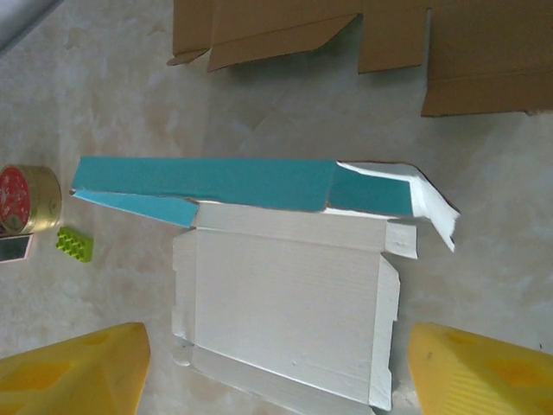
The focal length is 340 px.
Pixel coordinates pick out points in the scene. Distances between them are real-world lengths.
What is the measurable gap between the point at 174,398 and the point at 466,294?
0.33 metres

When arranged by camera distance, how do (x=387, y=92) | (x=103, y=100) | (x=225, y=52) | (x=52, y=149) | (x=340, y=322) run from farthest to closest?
1. (x=52, y=149)
2. (x=103, y=100)
3. (x=225, y=52)
4. (x=340, y=322)
5. (x=387, y=92)

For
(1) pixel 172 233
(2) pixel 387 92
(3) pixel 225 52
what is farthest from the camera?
(1) pixel 172 233

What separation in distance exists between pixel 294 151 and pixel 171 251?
18.2 cm

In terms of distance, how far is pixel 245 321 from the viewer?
335 millimetres

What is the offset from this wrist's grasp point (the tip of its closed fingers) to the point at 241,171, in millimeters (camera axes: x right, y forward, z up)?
(-18, 77, 55)

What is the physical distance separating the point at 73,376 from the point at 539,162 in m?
0.27

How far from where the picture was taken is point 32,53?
0.49 m

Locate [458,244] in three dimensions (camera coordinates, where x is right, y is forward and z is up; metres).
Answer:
(0.130, 0.242, -0.024)

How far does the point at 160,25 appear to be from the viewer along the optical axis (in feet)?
1.21

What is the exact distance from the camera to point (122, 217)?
1.366 ft

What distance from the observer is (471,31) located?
0.23 m

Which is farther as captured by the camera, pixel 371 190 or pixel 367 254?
pixel 367 254

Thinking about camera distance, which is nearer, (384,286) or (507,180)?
(507,180)

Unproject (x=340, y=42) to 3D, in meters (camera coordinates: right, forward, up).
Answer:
(0.052, 0.276, 0.137)

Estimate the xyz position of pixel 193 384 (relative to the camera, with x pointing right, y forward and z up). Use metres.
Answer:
(-0.093, 0.374, -0.192)

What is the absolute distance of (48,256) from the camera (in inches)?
19.70

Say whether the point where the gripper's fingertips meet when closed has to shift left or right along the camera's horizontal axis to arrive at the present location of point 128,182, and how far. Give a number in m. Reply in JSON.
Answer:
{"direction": "left", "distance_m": 0.093}

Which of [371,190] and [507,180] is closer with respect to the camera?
[371,190]

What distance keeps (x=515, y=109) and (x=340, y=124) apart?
12.3 cm

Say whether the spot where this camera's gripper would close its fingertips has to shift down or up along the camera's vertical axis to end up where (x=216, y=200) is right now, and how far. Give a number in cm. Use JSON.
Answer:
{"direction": "up", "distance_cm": 4.1}

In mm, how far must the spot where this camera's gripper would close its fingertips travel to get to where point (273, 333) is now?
241

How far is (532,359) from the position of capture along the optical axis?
0.07 metres

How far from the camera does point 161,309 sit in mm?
392

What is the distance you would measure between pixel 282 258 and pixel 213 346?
0.425 feet

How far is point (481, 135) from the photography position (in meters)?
0.23

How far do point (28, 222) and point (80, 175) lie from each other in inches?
11.64
